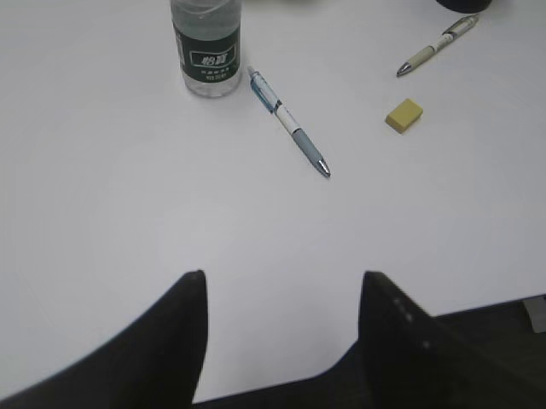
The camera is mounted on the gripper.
1. What depth does the camera see the blue pen near (305, 146) at? A rough figure will do.
395 millimeters.
2. Okay, the surface at (270, 290) versus the surface at (458, 101): which one's closer to the camera?
The surface at (270, 290).
3. Which lies at the greater depth: the surface at (415, 41) or the surface at (316, 295)?
The surface at (415, 41).
4. Is the separation between the surface at (209, 233) and the camera under 200 millimeters? Write 1 for yes and 0 for no.
0
5. How far is the surface at (270, 290) away from the blue pen near (305, 146)? A rough figure will do.
138 millimeters.
6. Range to the surface at (418, 180)? A rough figure will do.
394 millimeters.
7. Depth of the surface at (158, 72) from the viewer? A rough figure will do.
435 millimeters.
